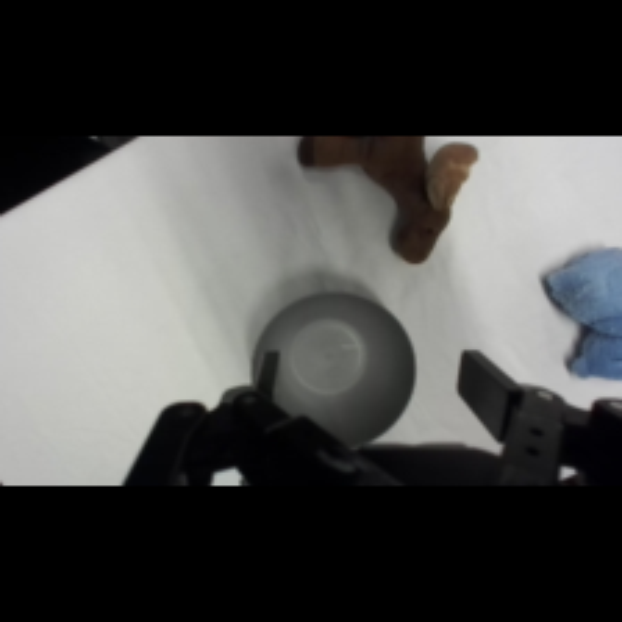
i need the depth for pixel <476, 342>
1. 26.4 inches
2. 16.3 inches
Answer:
2
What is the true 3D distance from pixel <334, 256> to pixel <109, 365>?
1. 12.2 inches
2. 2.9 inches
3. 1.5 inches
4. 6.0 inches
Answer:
1
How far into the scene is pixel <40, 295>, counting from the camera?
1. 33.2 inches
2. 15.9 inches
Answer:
2
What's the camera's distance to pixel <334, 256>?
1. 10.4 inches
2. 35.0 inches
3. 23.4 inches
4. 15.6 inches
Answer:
4
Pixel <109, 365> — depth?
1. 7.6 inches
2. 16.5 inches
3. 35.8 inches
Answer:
2
